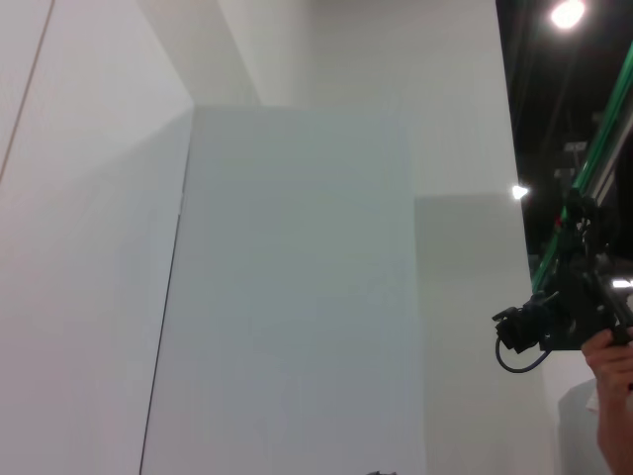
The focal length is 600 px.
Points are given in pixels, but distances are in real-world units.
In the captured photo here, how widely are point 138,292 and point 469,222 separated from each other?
142.3 cm

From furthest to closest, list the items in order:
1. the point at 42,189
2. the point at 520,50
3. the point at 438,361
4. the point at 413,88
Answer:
the point at 520,50 > the point at 413,88 > the point at 438,361 > the point at 42,189

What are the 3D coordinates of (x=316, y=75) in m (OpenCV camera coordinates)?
(0.024, -0.659, 2.419)

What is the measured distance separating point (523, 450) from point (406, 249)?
104.5cm

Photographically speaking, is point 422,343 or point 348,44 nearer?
point 422,343

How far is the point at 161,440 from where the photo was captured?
0.860m

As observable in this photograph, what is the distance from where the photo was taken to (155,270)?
92.2cm

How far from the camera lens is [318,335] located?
90.5 cm

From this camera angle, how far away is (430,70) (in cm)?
235.4

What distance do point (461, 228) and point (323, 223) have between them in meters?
1.160

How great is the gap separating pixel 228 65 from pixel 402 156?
1.948ft

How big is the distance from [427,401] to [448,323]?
25.6 cm

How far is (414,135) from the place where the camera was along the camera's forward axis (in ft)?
7.324

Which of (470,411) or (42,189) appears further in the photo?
(470,411)

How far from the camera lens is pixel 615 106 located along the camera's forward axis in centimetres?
355.0

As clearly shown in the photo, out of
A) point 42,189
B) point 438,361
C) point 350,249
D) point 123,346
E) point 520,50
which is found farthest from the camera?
point 520,50

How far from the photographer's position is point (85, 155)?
748mm

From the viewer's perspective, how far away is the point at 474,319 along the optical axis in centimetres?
189.4

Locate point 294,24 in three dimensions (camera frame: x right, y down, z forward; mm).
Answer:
(-56, -777, 2179)

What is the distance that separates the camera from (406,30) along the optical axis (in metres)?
2.463

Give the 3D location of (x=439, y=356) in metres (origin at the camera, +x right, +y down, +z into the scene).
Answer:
(0.397, 0.358, 1.851)

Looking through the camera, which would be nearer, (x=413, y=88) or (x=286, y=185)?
(x=286, y=185)

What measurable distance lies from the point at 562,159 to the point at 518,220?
3.462m
